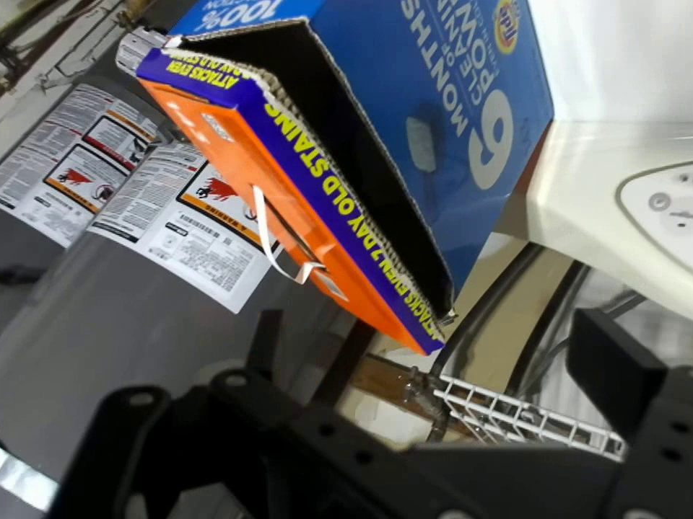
Compute the depth of pixel (30, 246) in camera coordinates.
A) 45 inches
B) 21 inches
C) 10 inches
Answer:
A)
From where the camera sits, does pixel (633, 471) lie nearer than pixel (661, 182)?
A) Yes
B) No
Answer:
A)
Pixel (67, 137) vs pixel (161, 184): how much deeper into the scene is the first?
A) 41 inches
B) 9 inches
C) 15 inches
D) 25 inches
Answer:
C)
